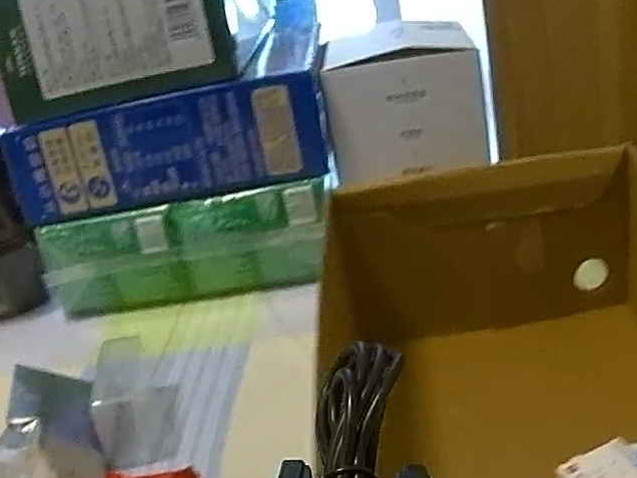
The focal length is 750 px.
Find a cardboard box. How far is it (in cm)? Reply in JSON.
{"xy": [406, 108], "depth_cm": 58.1}
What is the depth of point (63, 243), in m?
0.613
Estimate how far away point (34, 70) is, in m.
0.544
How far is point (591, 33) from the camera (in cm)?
72.6
